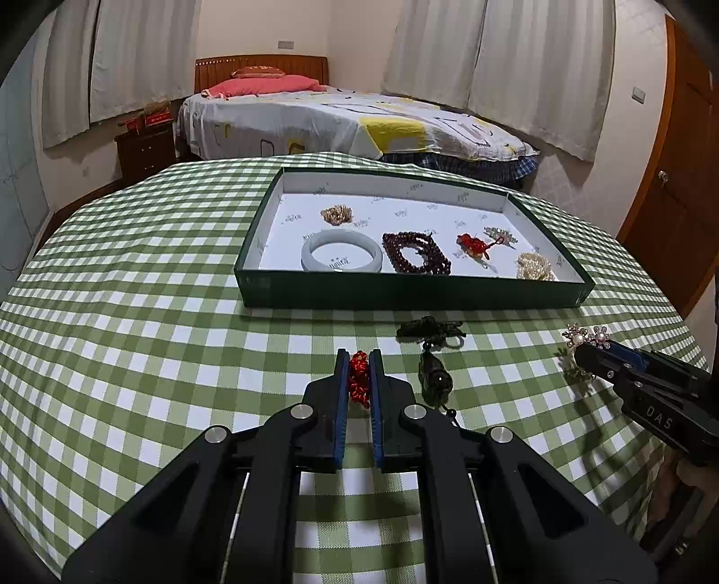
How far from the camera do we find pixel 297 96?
1244 mm

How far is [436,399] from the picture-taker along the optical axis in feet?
0.483

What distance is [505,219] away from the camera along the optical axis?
0.357 metres

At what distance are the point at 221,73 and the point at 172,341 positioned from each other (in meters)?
2.496

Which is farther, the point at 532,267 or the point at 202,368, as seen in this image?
the point at 532,267

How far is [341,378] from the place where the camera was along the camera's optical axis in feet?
0.309

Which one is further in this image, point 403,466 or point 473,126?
point 473,126

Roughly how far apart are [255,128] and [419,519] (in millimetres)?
1023

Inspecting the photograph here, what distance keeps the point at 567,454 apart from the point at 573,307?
0.169 metres

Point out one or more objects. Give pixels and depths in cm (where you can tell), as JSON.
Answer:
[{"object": "bed", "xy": [351, 121], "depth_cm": 51.8}, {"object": "white jade bangle", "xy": [341, 256]}, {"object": "nightstand", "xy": [144, 148], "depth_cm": 128.7}, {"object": "green tray", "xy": [404, 292], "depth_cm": 18.8}, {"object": "cord", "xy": [431, 359]}, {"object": "pearl bracelet", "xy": [534, 265]}]

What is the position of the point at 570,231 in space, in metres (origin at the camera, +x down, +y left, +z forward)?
(-0.111, -0.397, 0.402)

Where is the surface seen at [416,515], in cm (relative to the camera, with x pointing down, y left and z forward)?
(11.0, -2.7, 9.9)

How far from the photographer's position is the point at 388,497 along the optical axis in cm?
10.6

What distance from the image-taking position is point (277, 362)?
6.20 inches

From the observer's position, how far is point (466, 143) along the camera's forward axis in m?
0.791

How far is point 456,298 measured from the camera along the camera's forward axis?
19.8cm

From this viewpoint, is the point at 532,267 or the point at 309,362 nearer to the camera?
the point at 309,362

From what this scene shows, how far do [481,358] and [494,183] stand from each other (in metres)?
1.237
